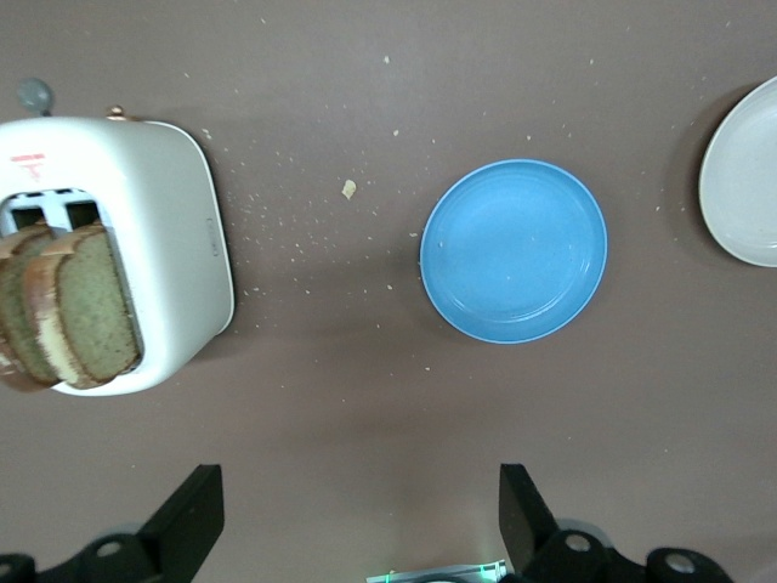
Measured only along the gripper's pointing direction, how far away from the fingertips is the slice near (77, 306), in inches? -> 6.0 inches from the fingertips.
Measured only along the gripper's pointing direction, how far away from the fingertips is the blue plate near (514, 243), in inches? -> 14.0 inches from the fingertips.
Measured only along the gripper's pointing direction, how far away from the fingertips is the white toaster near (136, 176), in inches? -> 7.9 inches from the fingertips.
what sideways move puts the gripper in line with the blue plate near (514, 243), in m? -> Looks like 0.142 metres right.
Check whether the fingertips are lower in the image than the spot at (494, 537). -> No.
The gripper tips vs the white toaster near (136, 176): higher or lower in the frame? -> In the frame, the gripper tips appear lower than the white toaster near (136, 176).
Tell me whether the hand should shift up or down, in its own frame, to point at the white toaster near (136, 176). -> Go up.
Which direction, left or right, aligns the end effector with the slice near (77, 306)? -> My answer: left.
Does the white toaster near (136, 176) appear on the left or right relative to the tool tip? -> Going by the photo, left.
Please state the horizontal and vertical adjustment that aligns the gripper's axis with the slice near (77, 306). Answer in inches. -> Move the gripper 7.9 inches left and 1.7 inches up.
